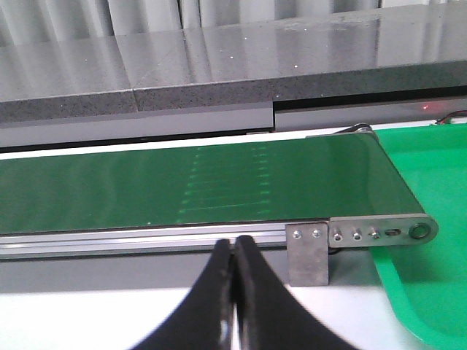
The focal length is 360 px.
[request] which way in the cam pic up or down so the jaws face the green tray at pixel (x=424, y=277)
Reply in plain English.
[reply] Going by the hand-eye camera, the hand must shift toward the green tray at pixel (x=424, y=277) down.
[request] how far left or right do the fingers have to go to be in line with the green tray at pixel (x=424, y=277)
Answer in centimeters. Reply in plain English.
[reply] I need to move sideways to line up with the green tray at pixel (x=424, y=277), and the move is 16.1 cm right.
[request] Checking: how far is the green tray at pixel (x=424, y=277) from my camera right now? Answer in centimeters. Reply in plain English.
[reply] From the lens, the green tray at pixel (x=424, y=277) is about 31.0 cm away.
